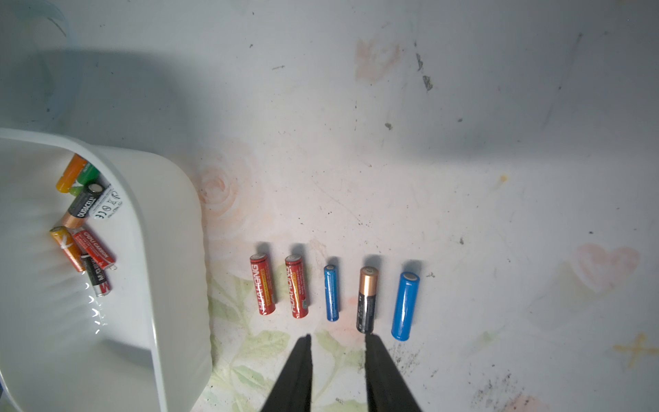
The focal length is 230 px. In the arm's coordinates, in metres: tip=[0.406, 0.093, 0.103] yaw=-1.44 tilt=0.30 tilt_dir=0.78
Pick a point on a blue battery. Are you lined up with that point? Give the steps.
Blue battery: at (408, 286)
Spot straight below the gripper: (352, 253)
Gap right in the image ≈ 0.042 m
Gap up in the image ≈ -0.017 m
Image right, in the arm's axes = (cos(yaw), sin(yaw)) = (cos(-1.44), sin(-1.44)) = (0.130, -0.991)
Image up, in the arm's axes = (-sin(yaw), cos(yaw)) = (0.991, 0.130)
Move = gap right × image right + gap up × image up = 0.042 × (0.130, -0.991) + (-0.017) × (0.991, 0.130) = (-0.011, -0.044) m
Goal = tip + move = (0.406, 0.093) + (-0.011, -0.044) = (0.395, 0.049) m
Length of the move = √((-0.011)² + (-0.044)²) = 0.045 m
Lined up (within 0.02 m)? 0.045 ≥ 0.02, so no
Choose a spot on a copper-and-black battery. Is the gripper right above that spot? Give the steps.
Copper-and-black battery: at (369, 273)
Spot straight below the gripper: (352, 253)
Gap right in the image ≈ 0.014 m
Gap up in the image ≈ -0.010 m
Image right, in the arm's axes = (cos(yaw), sin(yaw)) = (cos(-1.44), sin(-1.44)) = (0.130, -0.991)
Image up, in the arm's axes = (-sin(yaw), cos(yaw)) = (0.991, 0.130)
Move = gap right × image right + gap up × image up = 0.014 × (0.130, -0.991) + (-0.010) × (0.991, 0.130) = (-0.008, -0.015) m
Goal = tip + move = (0.406, 0.093) + (-0.008, -0.015) = (0.398, 0.078) m
Length of the move = √((-0.008)² + (-0.015)²) = 0.017 m
Lined up (within 0.02 m)? 0.017 < 0.02, so yes
